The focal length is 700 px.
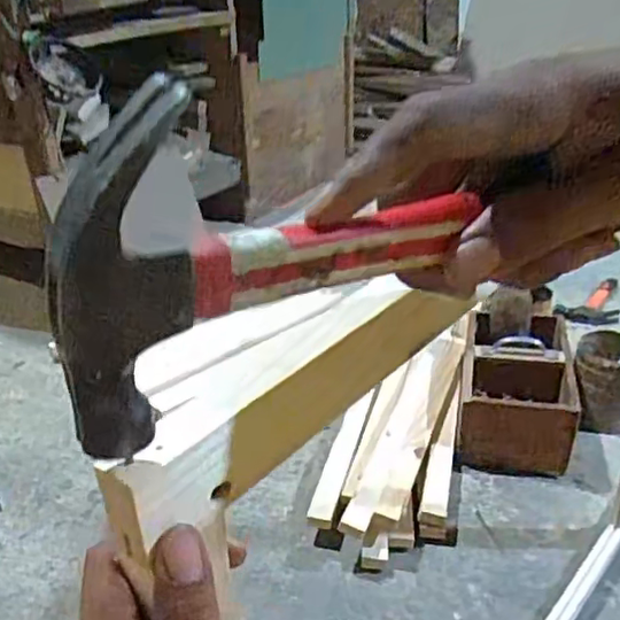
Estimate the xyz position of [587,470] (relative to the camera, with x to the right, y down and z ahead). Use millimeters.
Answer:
(479, 284, 1278)

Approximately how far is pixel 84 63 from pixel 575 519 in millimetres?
1556

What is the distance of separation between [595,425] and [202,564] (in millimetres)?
1224

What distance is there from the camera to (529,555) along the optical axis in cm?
105.3

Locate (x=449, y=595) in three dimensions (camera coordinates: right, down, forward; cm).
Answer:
(19.2, 39.8, 97.6)

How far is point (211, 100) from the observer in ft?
8.377

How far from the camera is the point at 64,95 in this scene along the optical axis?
5.084 feet

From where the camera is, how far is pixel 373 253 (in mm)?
227

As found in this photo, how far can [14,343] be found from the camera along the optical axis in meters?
1.730

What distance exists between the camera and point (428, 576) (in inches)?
39.47

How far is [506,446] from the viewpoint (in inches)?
47.04

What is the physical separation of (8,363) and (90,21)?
0.827 meters

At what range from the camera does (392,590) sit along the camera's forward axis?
0.982 meters

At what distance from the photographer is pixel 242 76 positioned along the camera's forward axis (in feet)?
8.145

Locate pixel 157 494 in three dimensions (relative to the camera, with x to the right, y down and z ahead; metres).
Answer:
(-0.049, 0.060, 0.219)

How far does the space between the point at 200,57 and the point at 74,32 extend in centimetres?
67.6

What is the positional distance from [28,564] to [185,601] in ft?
3.119
